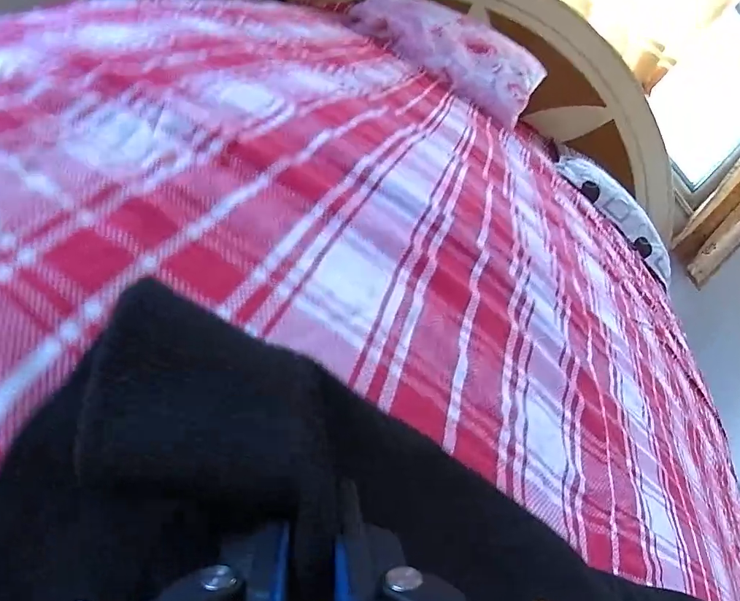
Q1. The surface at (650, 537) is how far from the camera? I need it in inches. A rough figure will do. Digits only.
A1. 11

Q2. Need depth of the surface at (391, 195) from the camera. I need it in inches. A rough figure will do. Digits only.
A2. 14

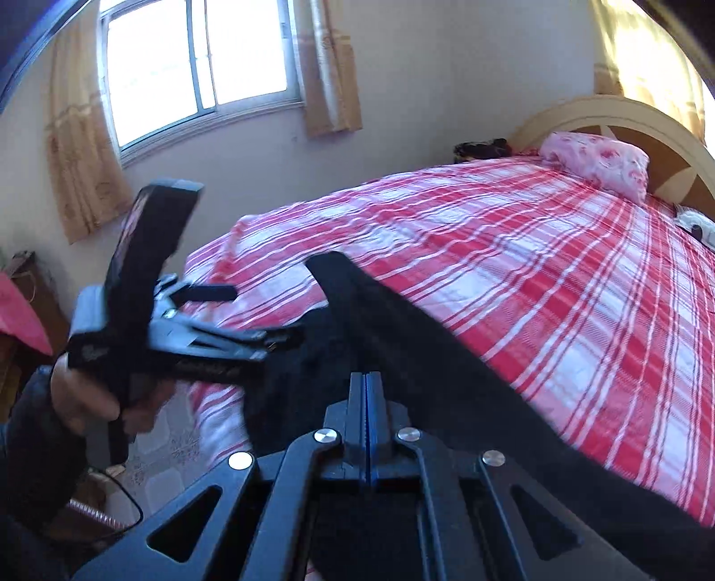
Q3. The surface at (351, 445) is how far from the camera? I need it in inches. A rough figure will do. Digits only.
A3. 3

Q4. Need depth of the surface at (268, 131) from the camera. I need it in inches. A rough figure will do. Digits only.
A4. 45

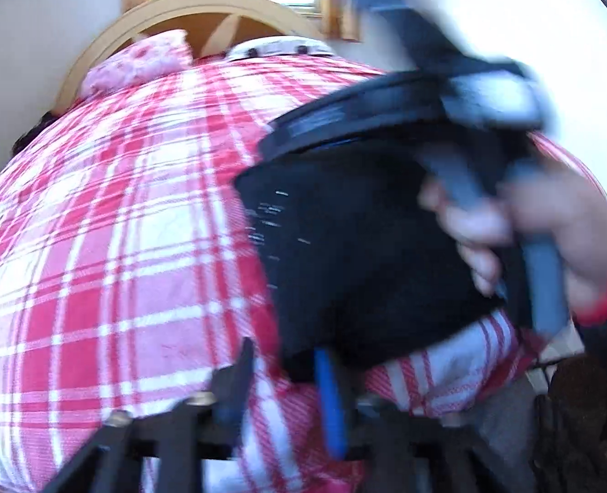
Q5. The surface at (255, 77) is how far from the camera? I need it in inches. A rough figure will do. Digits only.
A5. 28

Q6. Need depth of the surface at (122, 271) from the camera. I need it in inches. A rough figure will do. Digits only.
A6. 7

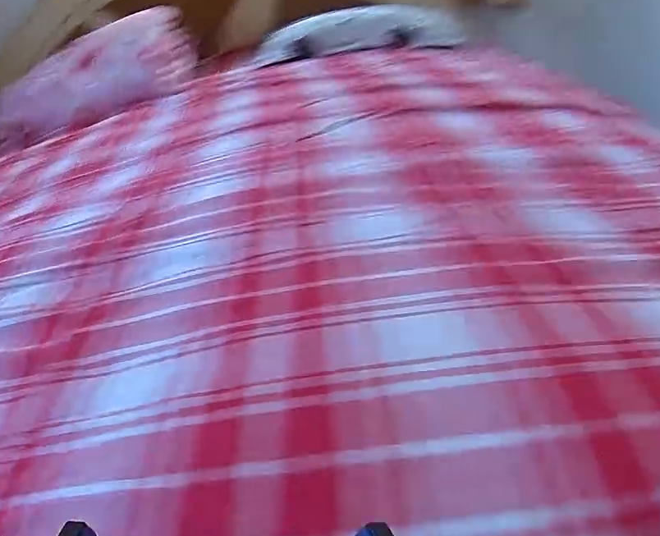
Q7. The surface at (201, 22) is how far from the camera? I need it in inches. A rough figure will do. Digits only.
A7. 62

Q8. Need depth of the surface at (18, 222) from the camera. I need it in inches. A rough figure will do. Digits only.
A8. 23

